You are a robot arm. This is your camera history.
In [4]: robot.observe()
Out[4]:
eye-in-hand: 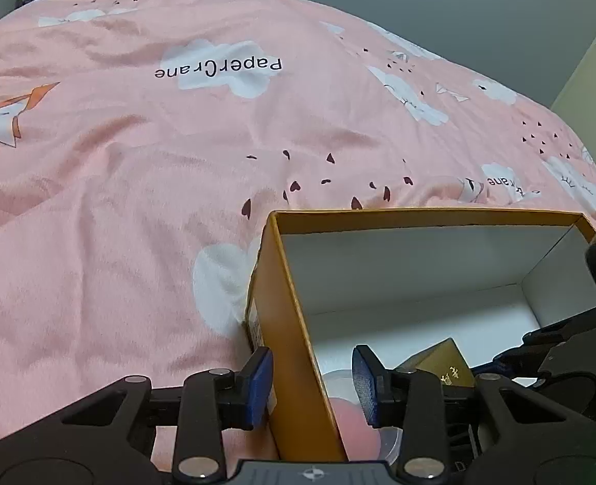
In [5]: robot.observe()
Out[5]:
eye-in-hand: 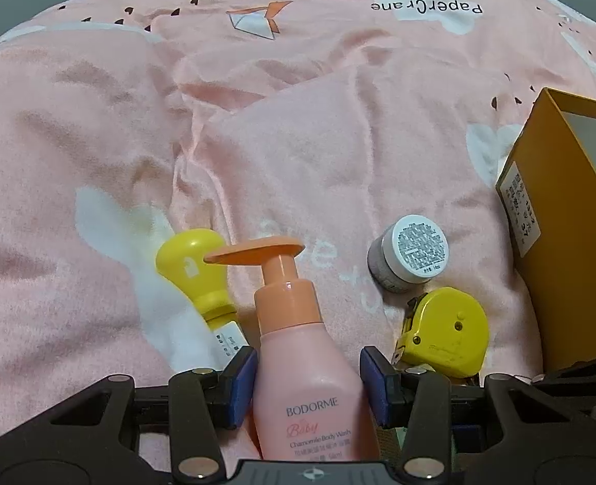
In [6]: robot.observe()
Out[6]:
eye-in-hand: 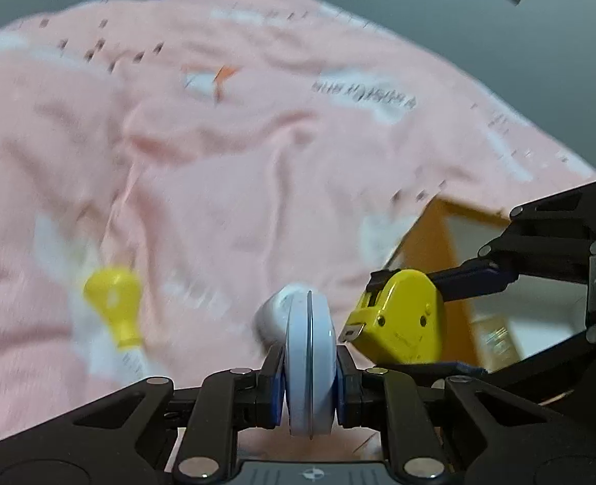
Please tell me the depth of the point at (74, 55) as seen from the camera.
34.2 cm
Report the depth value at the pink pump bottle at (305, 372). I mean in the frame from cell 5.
12.9 cm
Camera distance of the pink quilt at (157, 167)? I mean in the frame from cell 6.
31.9 cm
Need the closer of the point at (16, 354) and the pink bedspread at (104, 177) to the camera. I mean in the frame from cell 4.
the point at (16, 354)
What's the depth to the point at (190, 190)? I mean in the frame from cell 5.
23.3 cm
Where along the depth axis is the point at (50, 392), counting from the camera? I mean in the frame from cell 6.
12.6 cm
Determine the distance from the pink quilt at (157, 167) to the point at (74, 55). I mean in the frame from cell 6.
19.5 cm
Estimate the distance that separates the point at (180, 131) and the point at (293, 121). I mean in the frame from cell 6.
14.4 cm
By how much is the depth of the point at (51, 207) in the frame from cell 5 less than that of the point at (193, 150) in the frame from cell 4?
17.9 cm
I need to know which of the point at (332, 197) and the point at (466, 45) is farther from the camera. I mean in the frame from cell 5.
the point at (466, 45)
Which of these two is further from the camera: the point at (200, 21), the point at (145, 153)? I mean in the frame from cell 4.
the point at (200, 21)
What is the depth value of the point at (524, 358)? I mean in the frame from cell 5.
20.6 cm
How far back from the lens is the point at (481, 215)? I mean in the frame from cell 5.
25.5 cm
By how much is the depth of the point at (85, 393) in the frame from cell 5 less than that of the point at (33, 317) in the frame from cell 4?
10.7 cm
